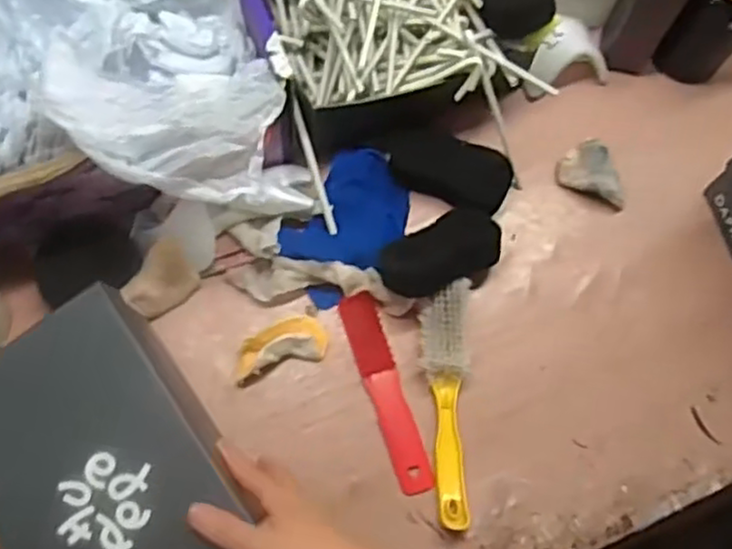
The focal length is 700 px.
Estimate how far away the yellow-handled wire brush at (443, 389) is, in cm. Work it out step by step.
Edges: (446, 287), (446, 530)
True size across the view ≈ 22.4 cm
Apparent size = 530 - 287 = 243 px
Distance from the camera = focal length * true size / apparent size = 700 * 22.4 / 243 = 64.5 cm
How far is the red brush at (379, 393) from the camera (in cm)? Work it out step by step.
Edges: (352, 295), (420, 494)
True size across the view ≈ 19.7 cm
Apparent size = sqrt((420 - 352)^2 + (494 - 295)^2) = 210 px
Distance from the camera = focal length * true size / apparent size = 700 * 19.7 / 210 = 65.7 cm
